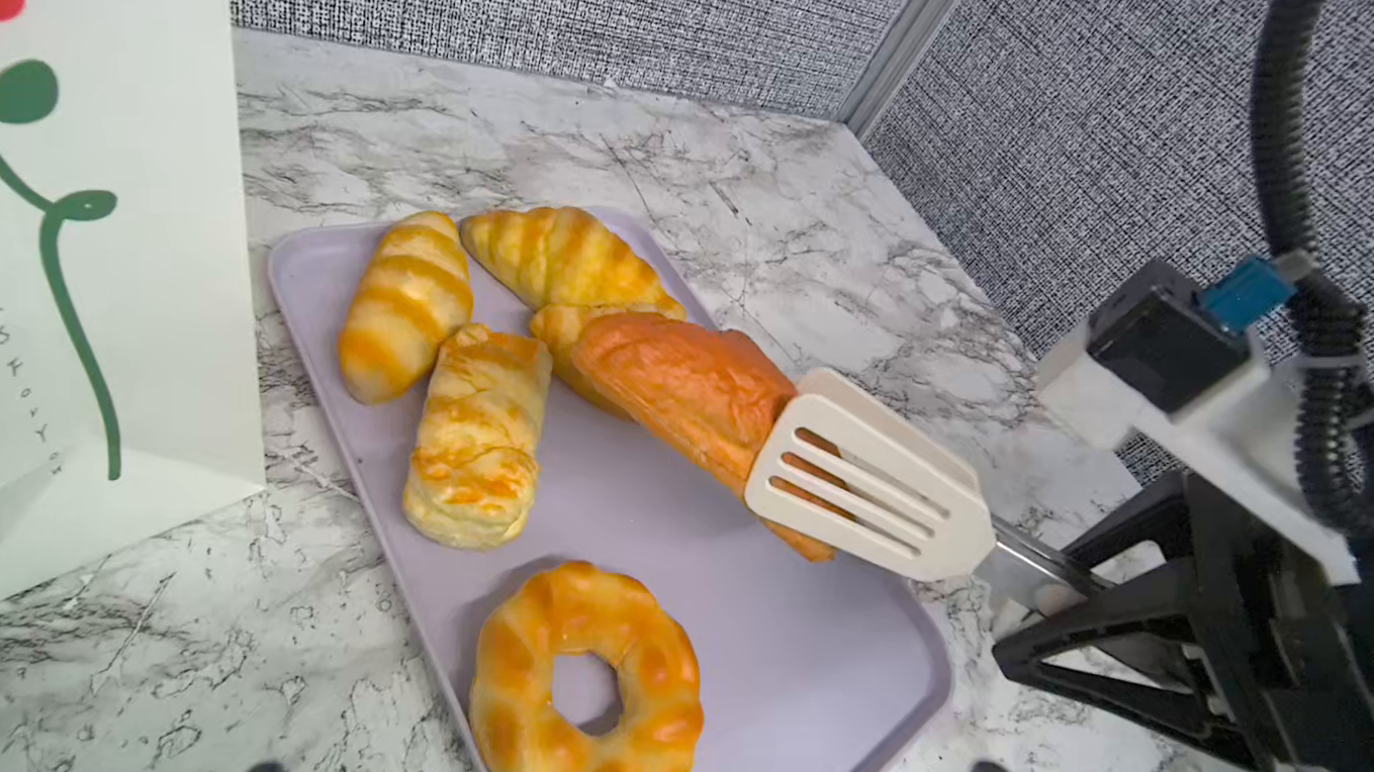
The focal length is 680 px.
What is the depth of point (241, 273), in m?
0.219
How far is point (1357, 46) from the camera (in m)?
0.525
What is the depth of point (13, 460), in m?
0.213
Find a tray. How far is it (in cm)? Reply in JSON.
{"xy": [776, 686], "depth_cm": 34.7}
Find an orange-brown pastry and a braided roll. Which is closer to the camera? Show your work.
Orange-brown pastry: at (681, 389), depth ~ 25.7 cm
Braided roll: at (474, 437), depth ~ 30.9 cm
Compare the depths: 25.7 < 30.9
Closer: orange-brown pastry
